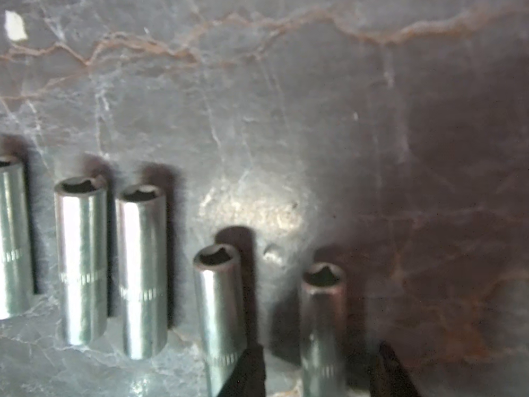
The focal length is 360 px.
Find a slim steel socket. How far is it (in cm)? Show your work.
Location: (324, 312)
Endpoints: (300, 354), (343, 354)
Size in pixels = 343 - 300 = 43 px
Real size ≈ 1.1 cm
Distance = focal length · real size / size in pixels = 360 · 1.1 / 43 = 9.2 cm
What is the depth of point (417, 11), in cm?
7.2
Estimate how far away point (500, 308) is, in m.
0.085
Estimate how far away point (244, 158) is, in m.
0.089
